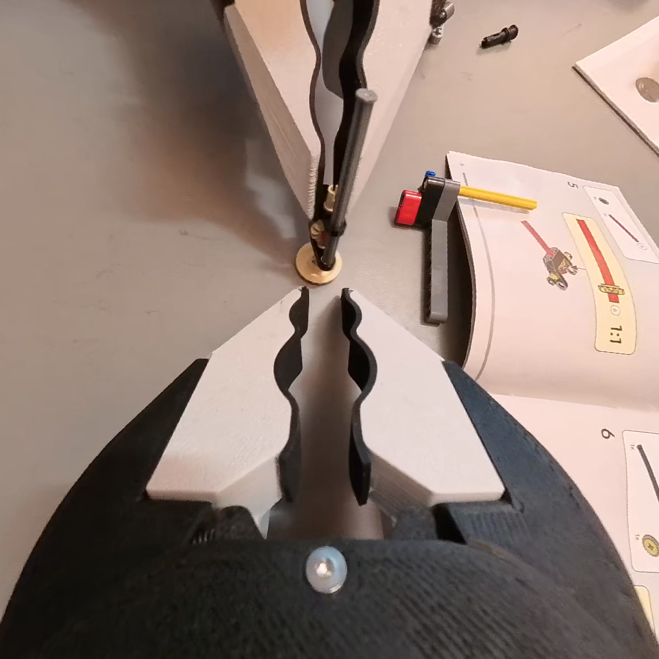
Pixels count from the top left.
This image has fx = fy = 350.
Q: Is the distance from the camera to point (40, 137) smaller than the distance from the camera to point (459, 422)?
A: no
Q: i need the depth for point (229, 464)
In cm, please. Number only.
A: 6.8
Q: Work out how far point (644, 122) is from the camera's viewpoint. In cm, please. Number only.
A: 21.9
